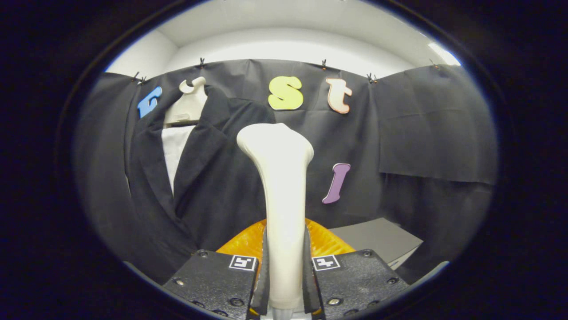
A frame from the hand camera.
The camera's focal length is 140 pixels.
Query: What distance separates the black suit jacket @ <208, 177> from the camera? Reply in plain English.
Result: The camera sees the black suit jacket @ <208, 177> at a depth of 25cm.
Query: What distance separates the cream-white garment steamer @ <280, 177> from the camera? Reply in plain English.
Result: The camera sees the cream-white garment steamer @ <280, 177> at a depth of 12cm.
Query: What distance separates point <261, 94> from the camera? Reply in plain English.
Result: The camera sees point <261, 94> at a depth of 71cm.
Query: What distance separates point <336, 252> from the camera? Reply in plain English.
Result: The camera sees point <336, 252> at a depth of 7cm.
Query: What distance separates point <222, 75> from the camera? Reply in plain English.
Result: The camera sees point <222, 75> at a depth of 64cm.
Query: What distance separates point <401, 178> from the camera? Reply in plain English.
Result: The camera sees point <401, 178> at a depth of 72cm.
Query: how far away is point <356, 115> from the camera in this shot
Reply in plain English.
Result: The distance between the lens and point <356, 115> is 85cm.
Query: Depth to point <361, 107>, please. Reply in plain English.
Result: Looking through the camera, point <361, 107> is about 86cm away.
